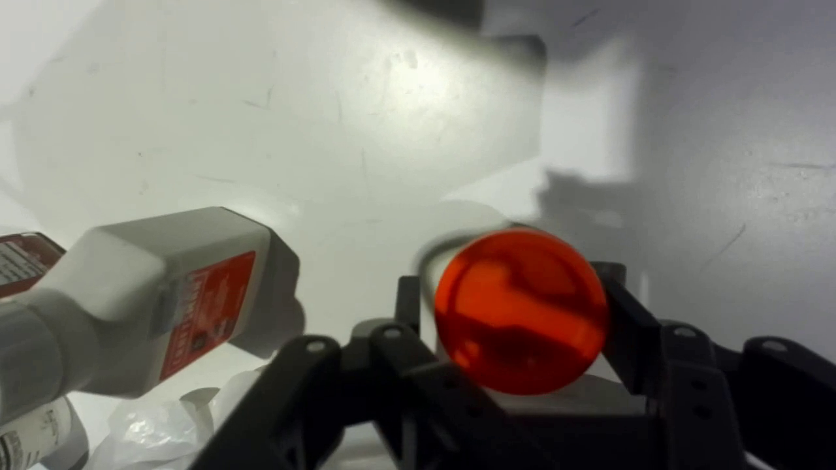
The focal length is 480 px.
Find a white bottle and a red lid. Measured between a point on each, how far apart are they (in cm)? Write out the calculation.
White bottle: at (176, 286), depth ≈ 15.8 cm
Red lid: at (523, 314), depth ≈ 14.4 cm
Offset across the image ≈ 11.2 cm
Depth offset = 15.8 - 14.4 = 1.4 cm
Straight-line distance = √(offset across the image² + depth offset²) = √(11.2² + 1.4²) = 11.3 cm
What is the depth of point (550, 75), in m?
0.177
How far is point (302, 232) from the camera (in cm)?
21.3
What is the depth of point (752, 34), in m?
0.161
